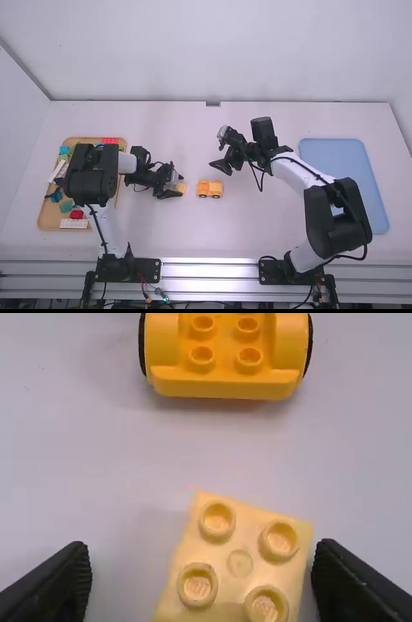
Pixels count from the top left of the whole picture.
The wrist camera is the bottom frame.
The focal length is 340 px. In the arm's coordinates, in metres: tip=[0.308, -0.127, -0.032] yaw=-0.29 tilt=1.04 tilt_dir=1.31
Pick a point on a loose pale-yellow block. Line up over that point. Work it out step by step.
Loose pale-yellow block: pixel (239, 563)
Where the gripper would land: (204, 558)
Error right in the image: about 0.009 m
Error up in the image: about -0.003 m
Image right, in the arm's axes = (cos(yaw), sin(yaw)) = (cos(-0.29), sin(-0.29)) = (0.958, -0.286)
Image up, in the arm's axes = (-sin(yaw), cos(yaw)) = (0.286, 0.958)
Move = error right * image right + error up * image up = 0.009 * (0.958, -0.286) + (-0.003) * (0.286, 0.958) = (0.008, -0.005) m
Target = tip + move = (0.308, -0.127) + (0.008, -0.005) = (0.316, -0.132) m
Distance to move = sqrt(0.008^2 + (-0.005)^2) = 0.009 m
Already lined up (within 0.02 m)? 0.009 < 0.02, so yes
